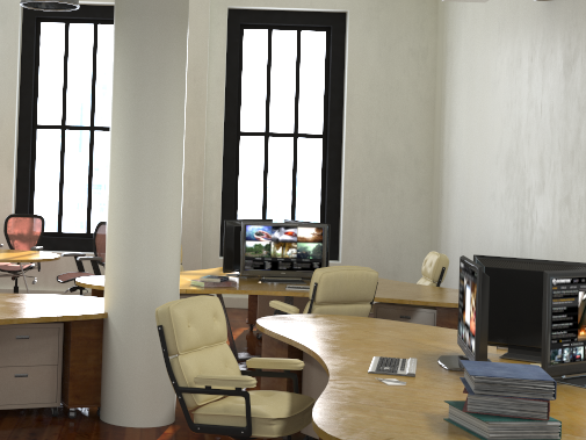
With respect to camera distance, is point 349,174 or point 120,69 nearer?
point 120,69

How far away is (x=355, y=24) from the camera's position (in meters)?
13.7

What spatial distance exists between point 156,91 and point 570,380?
3160mm

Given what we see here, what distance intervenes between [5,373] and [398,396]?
318 centimetres

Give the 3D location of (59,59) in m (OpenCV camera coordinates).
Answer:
(-4.55, -3.13, 19.63)

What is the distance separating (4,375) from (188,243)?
6.52 meters

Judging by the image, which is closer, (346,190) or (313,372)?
(313,372)

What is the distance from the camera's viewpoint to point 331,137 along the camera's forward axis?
1388 cm

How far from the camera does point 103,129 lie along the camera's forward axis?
13603mm

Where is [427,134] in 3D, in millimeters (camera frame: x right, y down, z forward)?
(1732, -1136, 13846)

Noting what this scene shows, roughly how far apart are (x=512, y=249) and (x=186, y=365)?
6066 millimetres

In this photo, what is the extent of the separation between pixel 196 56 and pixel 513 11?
164 inches

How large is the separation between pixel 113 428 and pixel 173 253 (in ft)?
4.02

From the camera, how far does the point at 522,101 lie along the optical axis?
10.6 m

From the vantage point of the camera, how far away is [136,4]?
6795 mm

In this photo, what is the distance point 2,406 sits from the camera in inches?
269

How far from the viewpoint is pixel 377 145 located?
13.8m

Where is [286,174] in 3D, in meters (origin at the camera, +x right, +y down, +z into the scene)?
(-0.17, -0.95, 21.71)

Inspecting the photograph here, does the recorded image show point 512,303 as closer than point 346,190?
Yes

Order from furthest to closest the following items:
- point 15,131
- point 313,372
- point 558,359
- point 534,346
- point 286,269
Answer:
point 15,131
point 286,269
point 313,372
point 534,346
point 558,359

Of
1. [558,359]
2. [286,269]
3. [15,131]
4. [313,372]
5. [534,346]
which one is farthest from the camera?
[15,131]

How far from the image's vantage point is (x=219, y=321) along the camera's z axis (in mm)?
5860

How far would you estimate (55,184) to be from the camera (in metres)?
19.7
